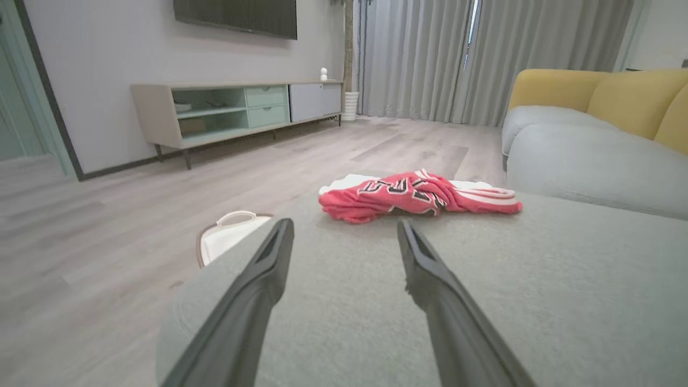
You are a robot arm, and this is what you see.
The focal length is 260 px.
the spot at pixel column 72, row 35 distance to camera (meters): 1.27
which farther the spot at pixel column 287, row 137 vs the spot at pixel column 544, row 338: spot at pixel column 287, row 137
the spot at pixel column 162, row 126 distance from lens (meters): 1.57
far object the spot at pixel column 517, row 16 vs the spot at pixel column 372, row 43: spot at pixel column 372, row 43
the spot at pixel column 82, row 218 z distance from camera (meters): 1.11
